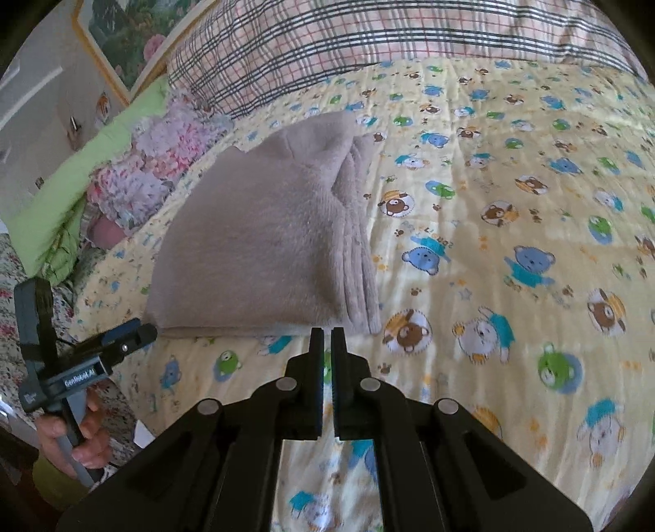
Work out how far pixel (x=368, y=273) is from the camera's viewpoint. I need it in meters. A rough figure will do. 0.15 m
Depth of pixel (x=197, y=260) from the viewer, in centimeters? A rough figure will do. 19 cm
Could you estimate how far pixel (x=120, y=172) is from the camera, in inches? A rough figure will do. 18 in
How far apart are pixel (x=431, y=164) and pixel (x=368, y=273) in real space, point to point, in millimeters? 150 mm
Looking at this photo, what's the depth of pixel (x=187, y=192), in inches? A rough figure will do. 19 in
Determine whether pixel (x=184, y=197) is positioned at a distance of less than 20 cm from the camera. nope
